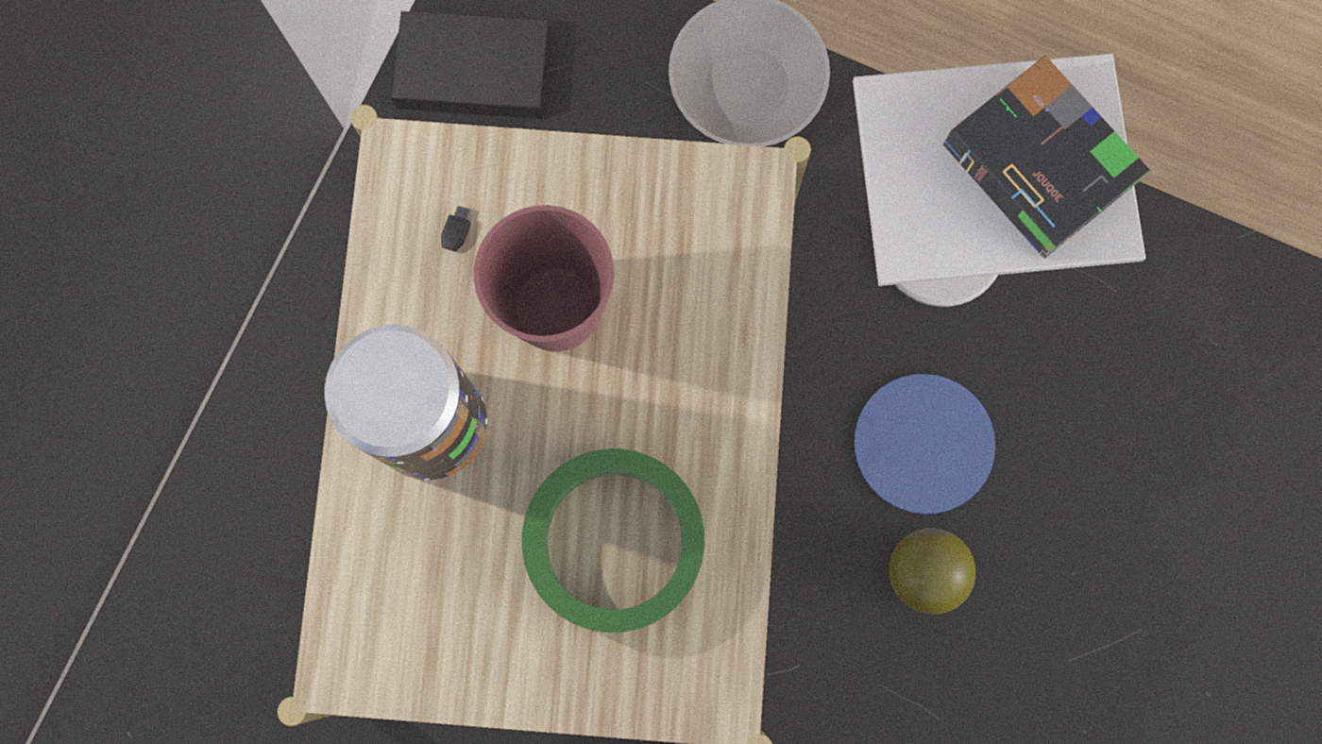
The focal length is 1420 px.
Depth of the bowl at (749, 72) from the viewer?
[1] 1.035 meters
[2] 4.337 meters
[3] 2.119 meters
1
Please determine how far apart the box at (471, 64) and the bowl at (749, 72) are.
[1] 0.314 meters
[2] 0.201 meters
2
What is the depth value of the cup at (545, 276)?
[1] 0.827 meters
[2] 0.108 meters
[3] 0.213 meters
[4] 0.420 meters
1
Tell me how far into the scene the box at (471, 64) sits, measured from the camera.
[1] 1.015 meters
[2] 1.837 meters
1
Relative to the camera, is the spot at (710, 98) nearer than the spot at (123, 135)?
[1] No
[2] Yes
2
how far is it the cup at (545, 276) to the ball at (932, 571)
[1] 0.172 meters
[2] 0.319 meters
2
